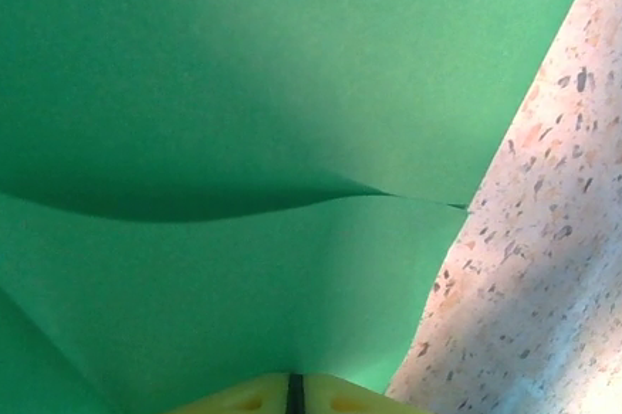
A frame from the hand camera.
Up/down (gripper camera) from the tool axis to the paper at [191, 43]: Up
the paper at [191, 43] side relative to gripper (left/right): Left
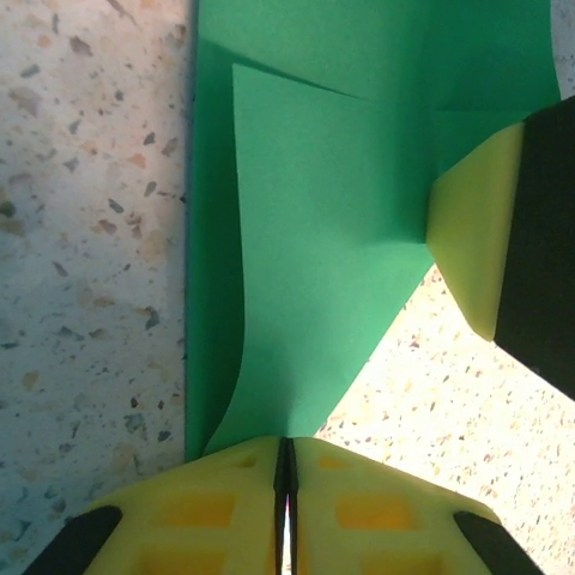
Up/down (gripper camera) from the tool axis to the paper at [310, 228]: Up
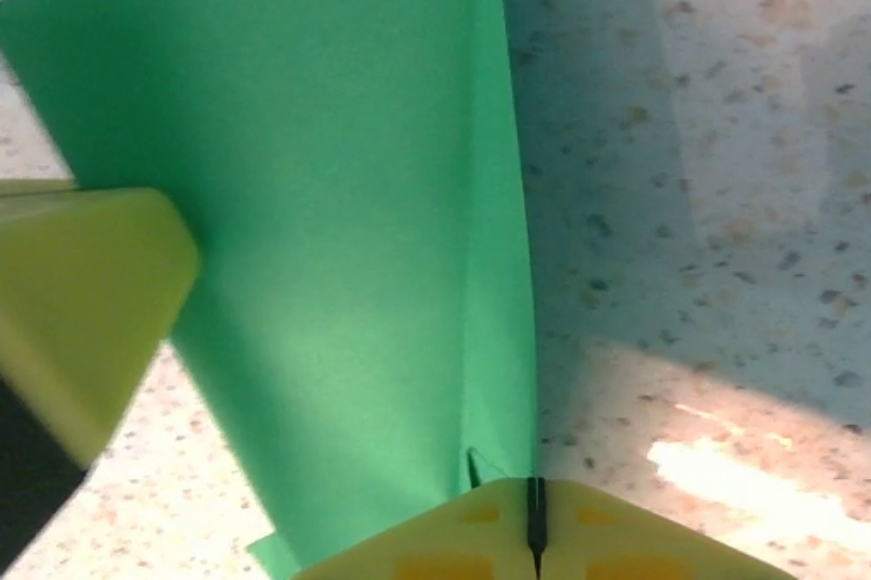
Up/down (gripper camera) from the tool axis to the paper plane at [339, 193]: Up
